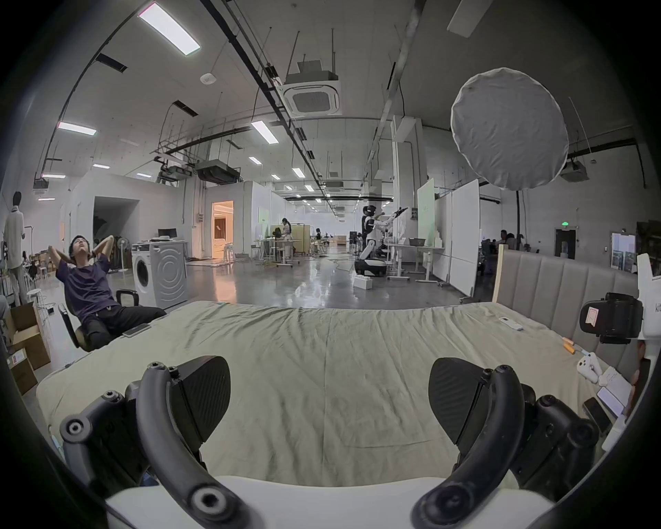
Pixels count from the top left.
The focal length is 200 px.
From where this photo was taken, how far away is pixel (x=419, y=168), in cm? 540.2 centimeters.
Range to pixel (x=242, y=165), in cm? 656.6 centimeters.
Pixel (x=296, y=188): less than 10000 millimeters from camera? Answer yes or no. Yes.
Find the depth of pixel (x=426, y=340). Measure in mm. 664 millimeters.
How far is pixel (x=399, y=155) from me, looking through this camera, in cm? 542.2 centimeters.
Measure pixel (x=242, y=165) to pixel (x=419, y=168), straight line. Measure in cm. 646.0 centimeters.
